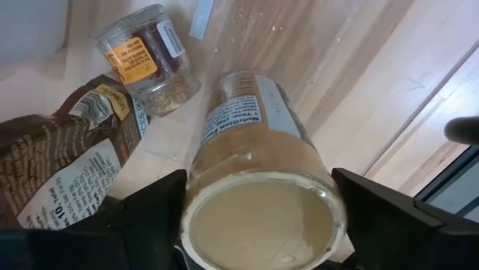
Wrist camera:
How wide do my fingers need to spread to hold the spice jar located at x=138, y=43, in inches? about 1.5in
